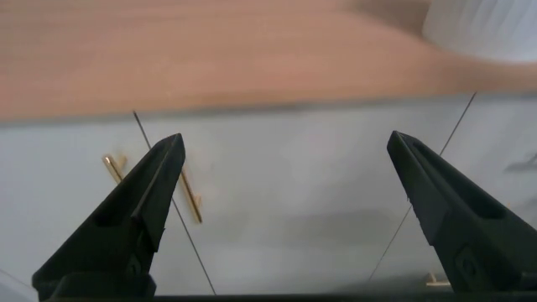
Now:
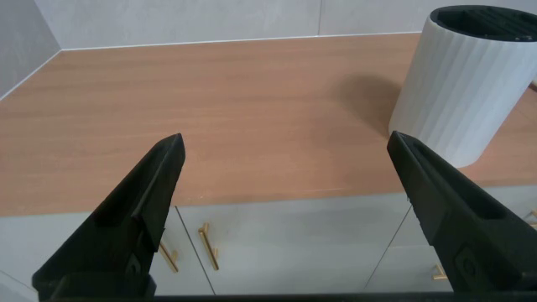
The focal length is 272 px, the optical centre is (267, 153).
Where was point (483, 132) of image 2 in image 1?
out of view
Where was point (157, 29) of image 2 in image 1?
out of view
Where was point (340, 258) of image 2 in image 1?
[357, 221]
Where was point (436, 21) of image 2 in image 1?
out of view
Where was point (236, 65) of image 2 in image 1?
out of view
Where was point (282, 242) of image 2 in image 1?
[285, 188]
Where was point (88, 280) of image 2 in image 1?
on the gripper
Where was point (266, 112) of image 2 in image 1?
[264, 28]
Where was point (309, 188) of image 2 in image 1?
[323, 88]
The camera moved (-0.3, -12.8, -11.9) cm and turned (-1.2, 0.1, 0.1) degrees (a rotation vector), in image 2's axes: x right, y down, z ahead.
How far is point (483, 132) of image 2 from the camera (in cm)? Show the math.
In image 1: out of view, so can't triangulate
Depth by eye ≈ 37.6 cm
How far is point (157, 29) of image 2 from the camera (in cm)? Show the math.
In image 1: out of view, so can't triangulate
Depth by eye ≈ 77.6 cm
